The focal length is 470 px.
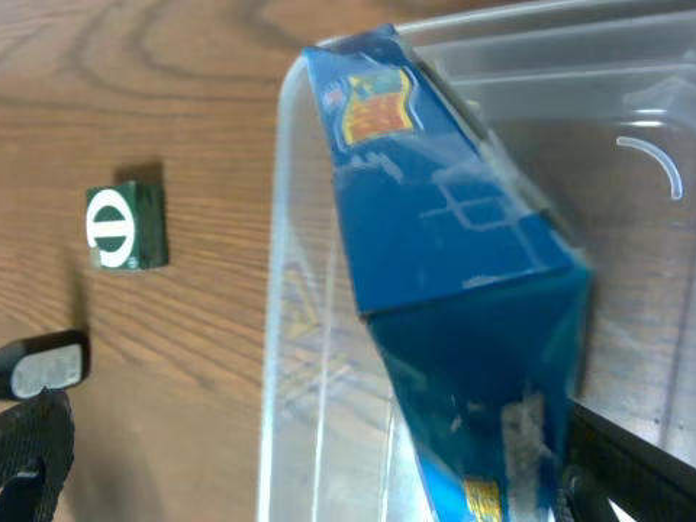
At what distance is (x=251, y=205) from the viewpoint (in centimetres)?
29.1

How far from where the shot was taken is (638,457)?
73 millimetres

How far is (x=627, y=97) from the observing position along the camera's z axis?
0.633ft

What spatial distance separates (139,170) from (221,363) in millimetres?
158

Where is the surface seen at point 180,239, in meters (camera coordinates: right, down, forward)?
(-0.119, -0.015, 0.326)

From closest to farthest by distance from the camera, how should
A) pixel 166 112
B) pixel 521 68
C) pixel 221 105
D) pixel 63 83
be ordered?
1. pixel 521 68
2. pixel 221 105
3. pixel 166 112
4. pixel 63 83

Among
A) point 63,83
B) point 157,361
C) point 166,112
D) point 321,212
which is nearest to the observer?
point 321,212

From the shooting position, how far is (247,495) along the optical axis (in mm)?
315

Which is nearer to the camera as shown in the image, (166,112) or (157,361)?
(166,112)

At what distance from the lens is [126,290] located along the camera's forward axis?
362 millimetres

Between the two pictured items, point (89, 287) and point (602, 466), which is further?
point (89, 287)

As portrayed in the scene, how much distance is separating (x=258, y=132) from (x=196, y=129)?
55 mm

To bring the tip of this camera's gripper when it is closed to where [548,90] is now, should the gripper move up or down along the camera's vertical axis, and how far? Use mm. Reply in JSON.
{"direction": "up", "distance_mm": 106}

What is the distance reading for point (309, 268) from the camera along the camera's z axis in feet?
0.899

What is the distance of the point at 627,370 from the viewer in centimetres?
20.1

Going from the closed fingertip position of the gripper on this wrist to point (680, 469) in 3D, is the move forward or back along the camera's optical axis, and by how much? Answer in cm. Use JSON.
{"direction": "back", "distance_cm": 2.5}

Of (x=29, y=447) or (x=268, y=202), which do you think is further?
(x=268, y=202)

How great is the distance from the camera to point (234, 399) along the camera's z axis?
0.313m

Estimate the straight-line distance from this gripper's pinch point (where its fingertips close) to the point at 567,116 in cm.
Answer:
17.5

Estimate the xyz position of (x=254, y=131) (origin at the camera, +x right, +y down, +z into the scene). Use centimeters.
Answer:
(-5.8, -8.0, 28.4)

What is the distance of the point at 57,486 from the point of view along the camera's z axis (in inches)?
3.40

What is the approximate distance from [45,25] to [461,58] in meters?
0.379

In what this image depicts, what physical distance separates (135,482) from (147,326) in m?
0.139

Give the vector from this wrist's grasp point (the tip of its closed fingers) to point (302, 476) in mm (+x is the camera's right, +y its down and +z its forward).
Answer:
(-19, 99, 195)

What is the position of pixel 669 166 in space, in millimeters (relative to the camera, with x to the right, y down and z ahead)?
(121, -36, 189)

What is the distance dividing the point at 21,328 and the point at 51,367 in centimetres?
13.4

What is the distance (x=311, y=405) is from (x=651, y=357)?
0.565 ft
